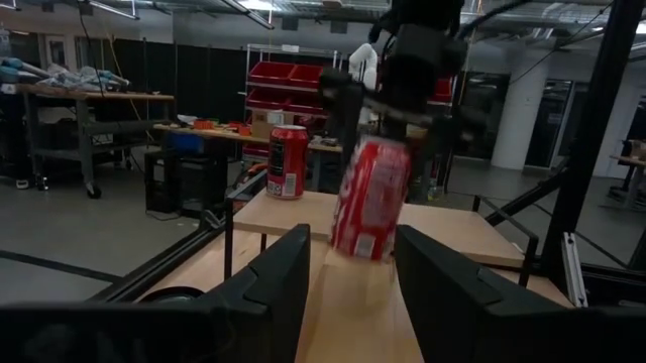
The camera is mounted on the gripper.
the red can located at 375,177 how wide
around 6.3 centimetres
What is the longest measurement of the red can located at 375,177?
around 11.6 centimetres
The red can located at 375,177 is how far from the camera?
around 31.0 centimetres
